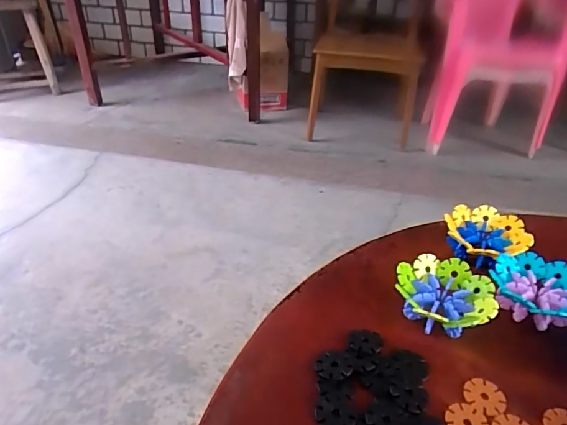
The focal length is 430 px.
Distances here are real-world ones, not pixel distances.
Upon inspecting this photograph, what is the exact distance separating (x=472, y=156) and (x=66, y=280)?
148.3 centimetres

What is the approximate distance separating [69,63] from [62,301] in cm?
187.3

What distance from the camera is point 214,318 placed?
1.08 meters

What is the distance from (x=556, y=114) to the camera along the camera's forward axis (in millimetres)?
1968

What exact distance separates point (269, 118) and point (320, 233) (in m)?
0.95

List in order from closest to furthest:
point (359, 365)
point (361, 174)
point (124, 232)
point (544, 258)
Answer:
1. point (359, 365)
2. point (544, 258)
3. point (124, 232)
4. point (361, 174)

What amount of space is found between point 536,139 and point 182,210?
1.39m

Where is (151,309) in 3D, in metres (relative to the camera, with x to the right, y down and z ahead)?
(-0.349, 0.255, 1.116)

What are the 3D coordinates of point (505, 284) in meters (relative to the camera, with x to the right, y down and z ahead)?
(0.219, 0.071, 0.424)

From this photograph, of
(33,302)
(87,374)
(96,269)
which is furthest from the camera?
(96,269)

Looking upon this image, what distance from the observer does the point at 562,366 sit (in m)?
0.38

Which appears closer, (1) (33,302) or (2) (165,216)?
(1) (33,302)

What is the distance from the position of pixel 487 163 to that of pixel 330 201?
0.62 m

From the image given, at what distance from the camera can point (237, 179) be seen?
160.3 cm

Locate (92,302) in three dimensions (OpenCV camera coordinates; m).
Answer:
(-0.513, 0.241, 1.131)

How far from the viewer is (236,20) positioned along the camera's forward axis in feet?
5.82

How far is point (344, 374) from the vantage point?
1.184ft

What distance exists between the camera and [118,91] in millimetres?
2363

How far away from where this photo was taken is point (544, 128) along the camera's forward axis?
1701 millimetres

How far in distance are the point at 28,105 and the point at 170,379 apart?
1.82 m

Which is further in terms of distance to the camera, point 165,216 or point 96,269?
point 165,216

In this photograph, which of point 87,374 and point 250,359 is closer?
point 250,359

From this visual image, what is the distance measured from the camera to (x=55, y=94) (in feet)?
7.27
